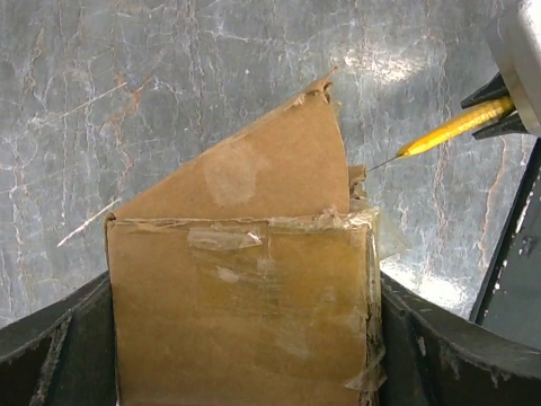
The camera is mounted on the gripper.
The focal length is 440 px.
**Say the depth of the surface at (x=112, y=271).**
Roughly 0.115m from the viewpoint.

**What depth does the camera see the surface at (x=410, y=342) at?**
Roughly 0.092m.

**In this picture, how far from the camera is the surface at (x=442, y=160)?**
Approximately 0.336m.

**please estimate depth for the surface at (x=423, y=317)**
Approximately 0.093m.

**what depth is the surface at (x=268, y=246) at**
I'd say 0.109m.

